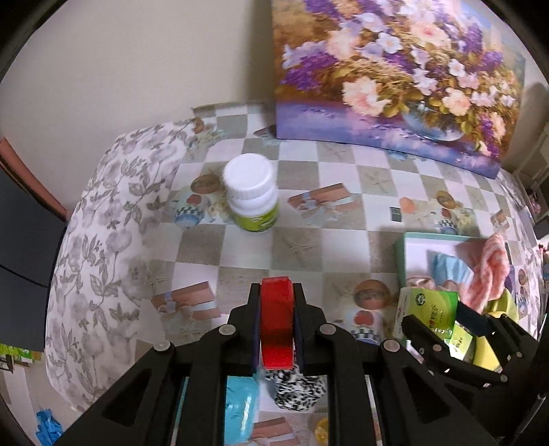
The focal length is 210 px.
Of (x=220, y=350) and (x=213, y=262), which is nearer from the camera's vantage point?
(x=220, y=350)

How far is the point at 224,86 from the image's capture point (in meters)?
0.37

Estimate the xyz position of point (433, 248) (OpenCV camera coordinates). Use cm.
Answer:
(24.4, 2.0, 25.4)

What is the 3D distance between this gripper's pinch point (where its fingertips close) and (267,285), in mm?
23

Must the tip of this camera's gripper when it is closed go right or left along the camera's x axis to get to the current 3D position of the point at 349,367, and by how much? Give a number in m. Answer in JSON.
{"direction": "right", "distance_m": 0.024}

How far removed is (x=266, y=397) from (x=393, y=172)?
0.40m

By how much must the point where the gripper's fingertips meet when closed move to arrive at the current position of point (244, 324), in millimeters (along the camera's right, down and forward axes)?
(-11, 2, -51)

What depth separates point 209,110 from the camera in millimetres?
363

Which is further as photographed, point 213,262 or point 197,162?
point 197,162

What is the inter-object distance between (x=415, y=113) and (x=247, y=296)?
0.42m

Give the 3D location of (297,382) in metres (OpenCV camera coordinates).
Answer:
(0.024, 0.148, 0.173)

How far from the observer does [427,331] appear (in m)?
0.11

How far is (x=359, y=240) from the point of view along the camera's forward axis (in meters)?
0.27

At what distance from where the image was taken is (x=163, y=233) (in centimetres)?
29.6

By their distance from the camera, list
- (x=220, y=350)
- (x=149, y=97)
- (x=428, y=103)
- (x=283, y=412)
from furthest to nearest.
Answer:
(x=149, y=97) → (x=428, y=103) → (x=283, y=412) → (x=220, y=350)

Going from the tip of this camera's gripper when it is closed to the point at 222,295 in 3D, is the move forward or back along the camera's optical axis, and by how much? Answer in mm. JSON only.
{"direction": "forward", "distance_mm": 124}

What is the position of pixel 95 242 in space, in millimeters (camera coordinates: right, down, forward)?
(-344, 14, 299)

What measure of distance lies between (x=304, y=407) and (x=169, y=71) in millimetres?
635

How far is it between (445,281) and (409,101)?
30.3cm

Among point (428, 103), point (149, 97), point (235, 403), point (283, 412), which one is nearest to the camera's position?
point (235, 403)

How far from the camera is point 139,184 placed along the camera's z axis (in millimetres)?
346

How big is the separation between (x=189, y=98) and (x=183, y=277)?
0.40 metres

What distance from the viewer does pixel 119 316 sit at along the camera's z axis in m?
0.24

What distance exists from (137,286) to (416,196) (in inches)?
18.64

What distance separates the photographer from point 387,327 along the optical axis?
8.77 inches

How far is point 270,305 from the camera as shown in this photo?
0.329 ft
